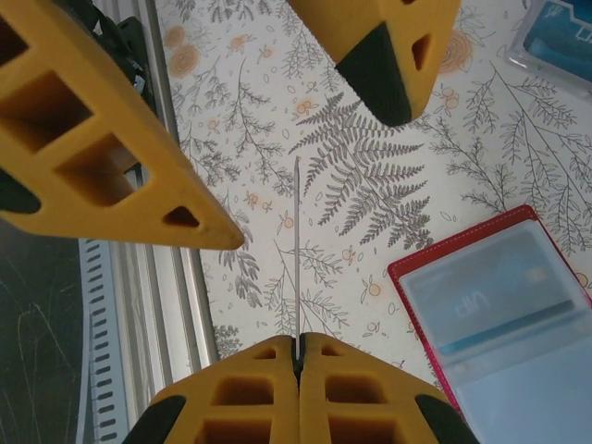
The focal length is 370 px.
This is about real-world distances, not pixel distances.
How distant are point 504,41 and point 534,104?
60mm

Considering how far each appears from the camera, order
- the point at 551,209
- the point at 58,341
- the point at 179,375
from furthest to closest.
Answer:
the point at 58,341
the point at 179,375
the point at 551,209

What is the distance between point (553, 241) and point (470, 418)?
0.124 m

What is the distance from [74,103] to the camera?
0.204 feet

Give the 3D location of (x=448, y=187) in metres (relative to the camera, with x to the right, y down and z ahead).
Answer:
(0.112, -0.025, 0.269)

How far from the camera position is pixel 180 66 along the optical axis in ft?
1.307

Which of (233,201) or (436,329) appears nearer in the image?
(436,329)

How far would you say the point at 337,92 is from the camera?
32.2cm

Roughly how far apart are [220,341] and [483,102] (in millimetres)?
281

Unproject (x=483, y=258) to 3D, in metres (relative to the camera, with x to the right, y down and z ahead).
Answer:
(0.124, 0.025, 0.242)

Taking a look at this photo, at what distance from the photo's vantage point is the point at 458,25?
11.75 inches

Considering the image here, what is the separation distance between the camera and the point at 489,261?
240 millimetres

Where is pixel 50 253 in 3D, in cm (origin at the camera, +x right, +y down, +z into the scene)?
(-26.9, 3.6, 39.4)

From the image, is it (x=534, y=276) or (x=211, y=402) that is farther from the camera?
(x=534, y=276)

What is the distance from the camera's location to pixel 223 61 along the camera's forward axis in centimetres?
37.8

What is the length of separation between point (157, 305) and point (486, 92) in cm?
32.9

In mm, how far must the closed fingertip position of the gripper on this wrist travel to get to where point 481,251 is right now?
194

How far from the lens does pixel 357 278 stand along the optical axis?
276 millimetres

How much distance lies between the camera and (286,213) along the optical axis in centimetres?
31.0

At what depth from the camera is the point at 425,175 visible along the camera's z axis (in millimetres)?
278

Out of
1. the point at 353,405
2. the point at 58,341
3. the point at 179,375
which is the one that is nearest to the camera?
the point at 353,405

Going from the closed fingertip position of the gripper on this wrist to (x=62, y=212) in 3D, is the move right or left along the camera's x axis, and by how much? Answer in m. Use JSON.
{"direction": "left", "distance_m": 0.039}

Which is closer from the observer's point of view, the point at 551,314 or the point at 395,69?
the point at 395,69

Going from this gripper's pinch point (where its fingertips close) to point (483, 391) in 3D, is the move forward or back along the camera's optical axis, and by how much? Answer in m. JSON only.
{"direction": "forward", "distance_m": 0.131}

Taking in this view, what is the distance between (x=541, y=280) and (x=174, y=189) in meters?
0.244

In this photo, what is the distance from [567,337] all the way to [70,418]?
404 millimetres

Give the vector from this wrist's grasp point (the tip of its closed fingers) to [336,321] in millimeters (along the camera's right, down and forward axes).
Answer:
(29, 41, 180)
